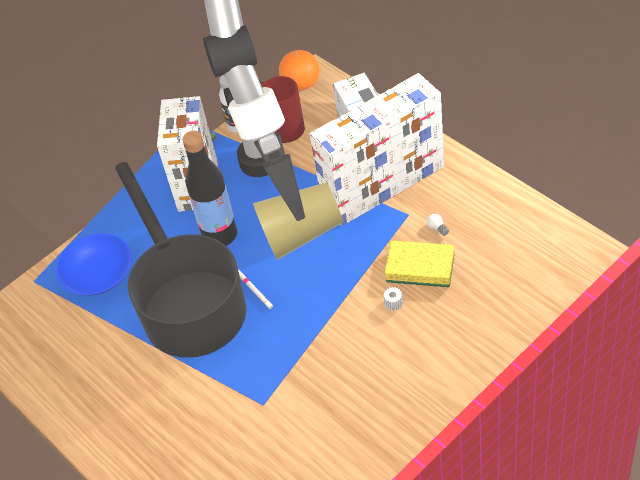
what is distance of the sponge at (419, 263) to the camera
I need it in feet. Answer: about 6.1 ft
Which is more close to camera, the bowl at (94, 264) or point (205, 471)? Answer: point (205, 471)
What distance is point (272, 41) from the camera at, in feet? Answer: about 11.0 ft
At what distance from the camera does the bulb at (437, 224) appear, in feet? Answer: about 6.2 ft
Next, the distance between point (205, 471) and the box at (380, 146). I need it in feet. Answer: about 1.9 ft
